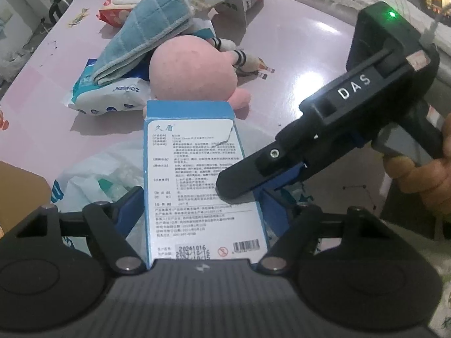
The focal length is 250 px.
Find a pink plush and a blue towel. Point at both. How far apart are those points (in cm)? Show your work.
Pink plush: pixel (187, 69), depth: about 23.9 cm
Blue towel: pixel (163, 14), depth: about 25.0 cm
Difference across the image: about 7.4 cm
Depth difference = 25.0 - 23.9 = 1.1 cm
Total distance = sqrt(difference across the image^2 + depth difference^2) = sqrt(7.4^2 + 1.1^2) = 7.5 cm
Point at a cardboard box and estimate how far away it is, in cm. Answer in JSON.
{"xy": [2, 192], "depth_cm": 19.1}
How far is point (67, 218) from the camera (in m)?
0.08
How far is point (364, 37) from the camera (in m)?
0.16
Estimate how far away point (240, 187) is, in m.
0.13
